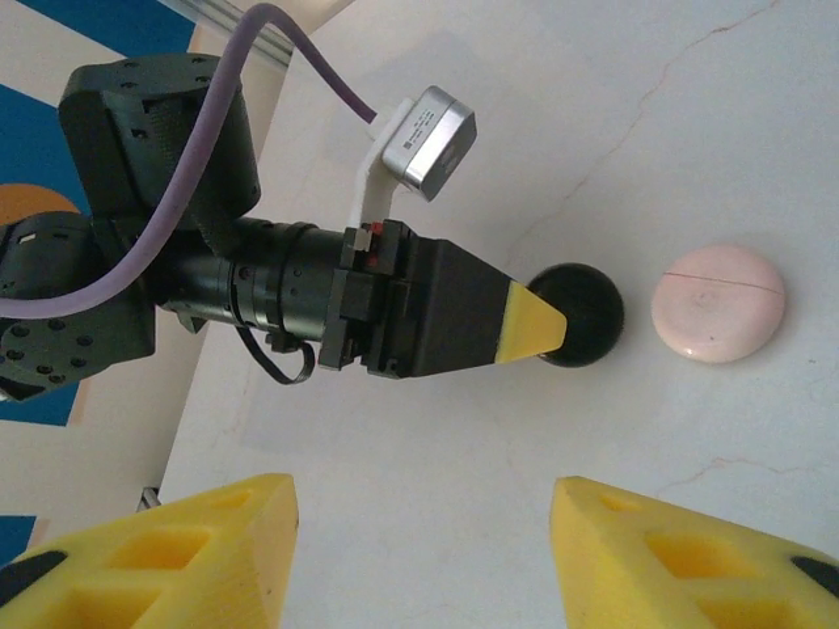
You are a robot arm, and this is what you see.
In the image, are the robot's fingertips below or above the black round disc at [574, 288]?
Below.

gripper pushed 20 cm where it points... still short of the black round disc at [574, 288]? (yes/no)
No.

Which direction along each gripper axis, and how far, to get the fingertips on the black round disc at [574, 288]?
Right 7.3 cm, then down 2.8 cm, then forward 15.9 cm.

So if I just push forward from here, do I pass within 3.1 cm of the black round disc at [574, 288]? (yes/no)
No.

